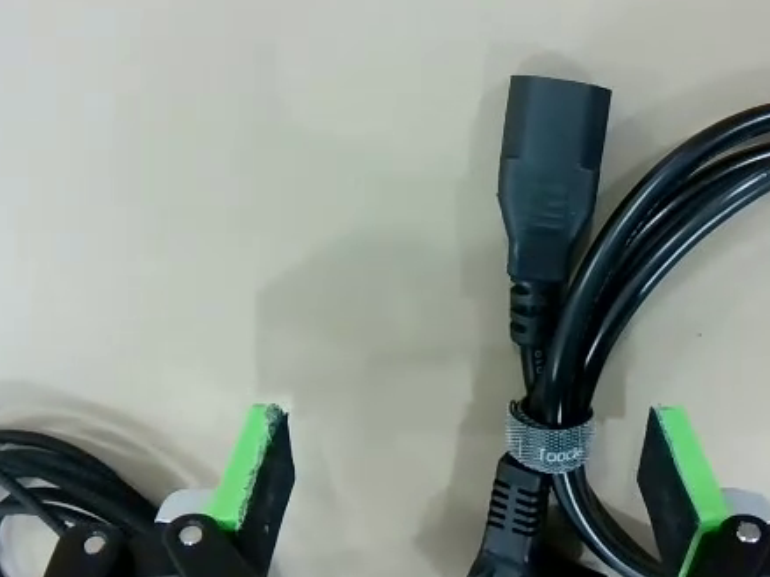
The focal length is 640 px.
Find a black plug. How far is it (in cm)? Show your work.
Position in the image: (556, 120)
Edges: (525, 346), (561, 80)
Span in the image = √((561 − 525)² + (346 − 80)²) = 268 px
Actual span ≈ 6.0 cm
Depth = focal length × actual span ÷ span in the image = 640 × 6.0 ÷ 268 = 14.3 cm
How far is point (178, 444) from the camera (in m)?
0.165
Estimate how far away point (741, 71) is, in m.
0.140
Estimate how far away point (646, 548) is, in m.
0.168
